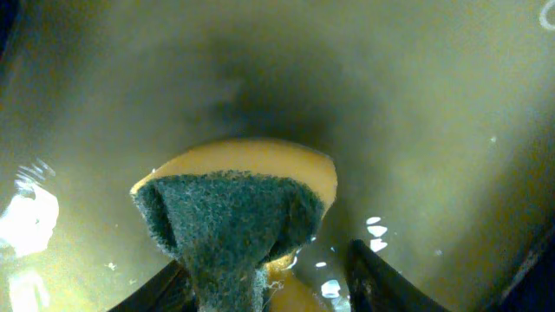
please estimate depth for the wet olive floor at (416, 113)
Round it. Roughly 9 centimeters
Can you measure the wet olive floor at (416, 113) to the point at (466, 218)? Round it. Roughly 4 centimeters
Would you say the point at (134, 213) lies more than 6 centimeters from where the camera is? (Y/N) Y
